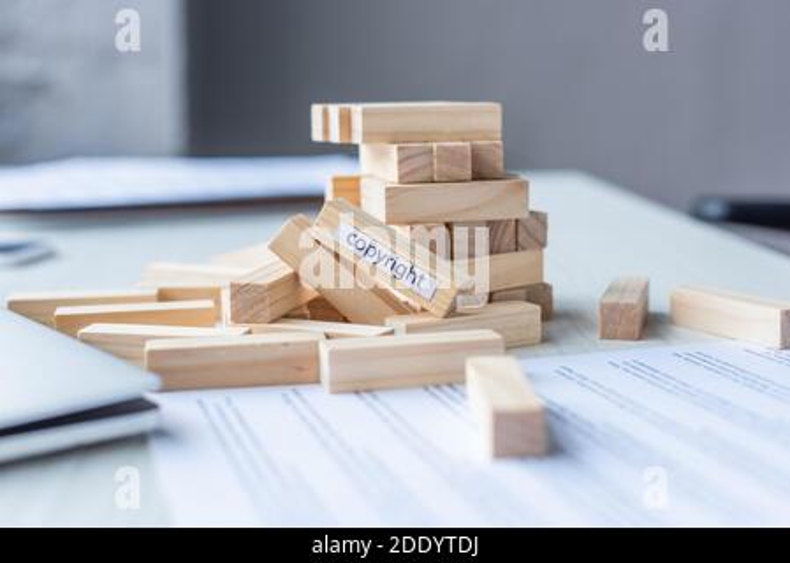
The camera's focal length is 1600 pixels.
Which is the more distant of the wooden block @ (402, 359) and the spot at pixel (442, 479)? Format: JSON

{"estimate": "wooden block @ (402, 359)"}

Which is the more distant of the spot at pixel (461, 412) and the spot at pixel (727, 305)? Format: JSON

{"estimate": "spot at pixel (727, 305)"}

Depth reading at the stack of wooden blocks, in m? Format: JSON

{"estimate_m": 0.673}

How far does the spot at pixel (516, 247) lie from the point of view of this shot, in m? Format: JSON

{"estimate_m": 0.701}

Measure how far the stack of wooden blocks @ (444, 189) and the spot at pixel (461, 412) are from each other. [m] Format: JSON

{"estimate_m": 0.133}

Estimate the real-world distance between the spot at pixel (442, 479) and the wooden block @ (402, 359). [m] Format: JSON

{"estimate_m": 0.095}

